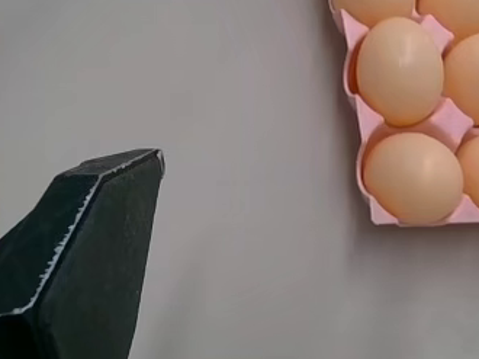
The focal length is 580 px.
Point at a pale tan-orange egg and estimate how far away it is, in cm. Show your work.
Pixel: (414, 179)
Opposite edges: (380, 142), (450, 212)
Size in pixels = sqrt((450 - 380)^2 + (212 - 142)^2) = 99 px
Physical size: about 4.0 cm
Distance = focal length * physical size / size in pixels = 580 * 4.0 / 99 = 23.4 cm
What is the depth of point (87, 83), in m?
0.248
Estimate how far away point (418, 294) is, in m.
0.245
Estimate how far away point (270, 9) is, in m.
0.296
